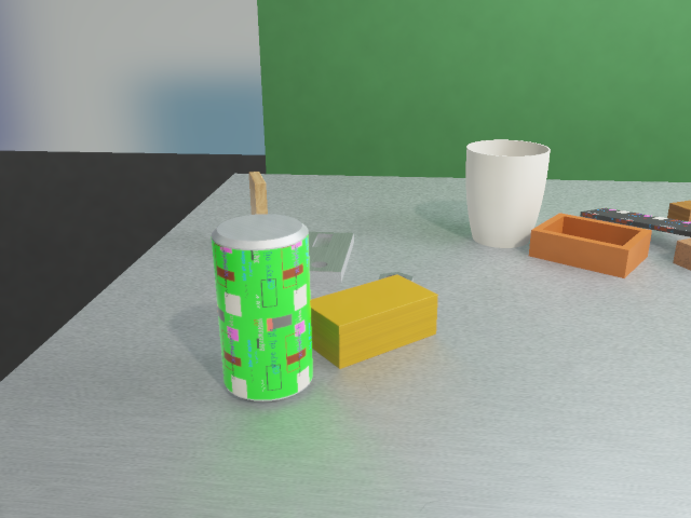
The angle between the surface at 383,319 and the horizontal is 90 degrees.
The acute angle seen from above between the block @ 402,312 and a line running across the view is 35 degrees.
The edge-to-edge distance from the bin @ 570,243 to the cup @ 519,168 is 1.1 cm.
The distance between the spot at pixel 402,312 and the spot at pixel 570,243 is 26.0 cm.
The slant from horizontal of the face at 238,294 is 90 degrees.
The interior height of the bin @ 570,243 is 2.2 cm.
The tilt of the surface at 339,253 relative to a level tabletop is 1 degree.
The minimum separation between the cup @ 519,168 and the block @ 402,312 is 19.8 cm.
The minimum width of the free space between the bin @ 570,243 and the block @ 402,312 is 20.8 cm.
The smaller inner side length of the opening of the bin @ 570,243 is 6.0 cm.
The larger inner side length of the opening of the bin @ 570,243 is 8.6 cm.
